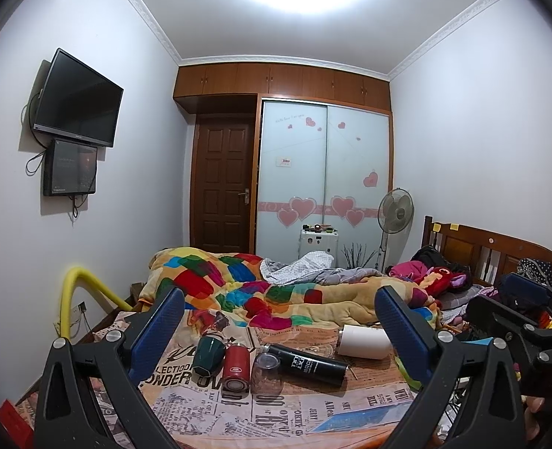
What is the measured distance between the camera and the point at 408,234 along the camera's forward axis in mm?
2006

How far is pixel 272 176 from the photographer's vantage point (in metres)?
2.362

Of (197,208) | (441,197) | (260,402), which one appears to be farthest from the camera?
(197,208)

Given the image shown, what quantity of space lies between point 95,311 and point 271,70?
282.3 cm

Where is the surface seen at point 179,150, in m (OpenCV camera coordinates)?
(-1.248, -0.951, 2.640)

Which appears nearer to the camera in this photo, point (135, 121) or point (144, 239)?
point (135, 121)

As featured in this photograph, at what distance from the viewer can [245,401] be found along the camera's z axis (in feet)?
1.199

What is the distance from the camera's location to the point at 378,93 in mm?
2206

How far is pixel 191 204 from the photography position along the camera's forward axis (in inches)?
117.23

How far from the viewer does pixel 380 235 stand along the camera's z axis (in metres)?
2.412

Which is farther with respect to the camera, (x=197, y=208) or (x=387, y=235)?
(x=197, y=208)

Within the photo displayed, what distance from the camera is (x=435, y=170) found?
61.15 inches

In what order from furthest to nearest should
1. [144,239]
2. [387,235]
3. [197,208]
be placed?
[197,208] → [387,235] → [144,239]

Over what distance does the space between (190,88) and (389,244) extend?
115.24 inches

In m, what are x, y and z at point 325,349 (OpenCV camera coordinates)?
(0.135, 0.340, 0.543)

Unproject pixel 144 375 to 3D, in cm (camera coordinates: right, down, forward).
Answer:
(-5.2, 5.9, 6.3)

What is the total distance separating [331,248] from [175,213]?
1956mm

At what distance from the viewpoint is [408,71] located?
5.602 ft

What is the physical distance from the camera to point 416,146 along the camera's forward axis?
1.823 metres

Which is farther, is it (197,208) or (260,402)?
(197,208)

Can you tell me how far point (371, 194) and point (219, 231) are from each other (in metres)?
2.005

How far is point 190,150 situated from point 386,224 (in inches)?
102.07

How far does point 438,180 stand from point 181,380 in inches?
80.98
